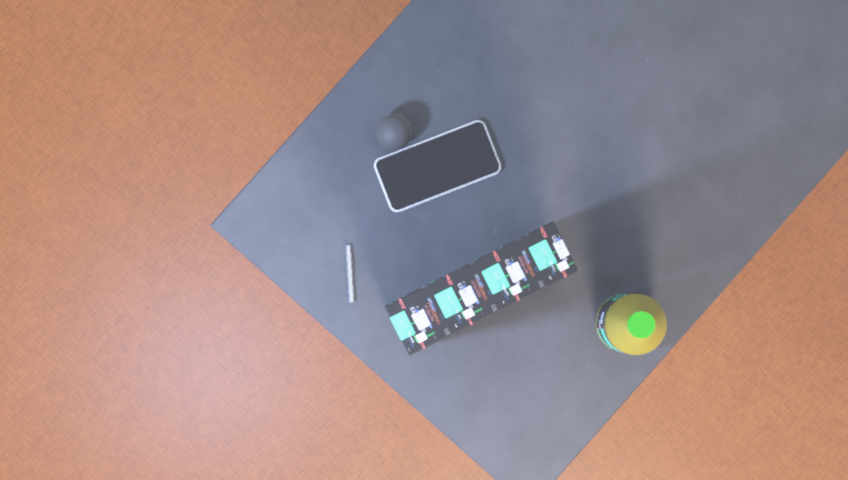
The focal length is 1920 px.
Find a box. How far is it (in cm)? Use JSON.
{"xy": [481, 288], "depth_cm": 202.5}
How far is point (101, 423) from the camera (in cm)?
322.2
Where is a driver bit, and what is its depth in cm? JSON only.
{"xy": [350, 273], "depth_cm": 229.9}
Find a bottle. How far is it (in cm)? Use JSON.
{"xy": [631, 323], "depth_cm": 214.5}
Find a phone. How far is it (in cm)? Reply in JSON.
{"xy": [437, 166], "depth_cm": 230.2}
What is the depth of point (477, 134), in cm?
230.4
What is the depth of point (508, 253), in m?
2.03
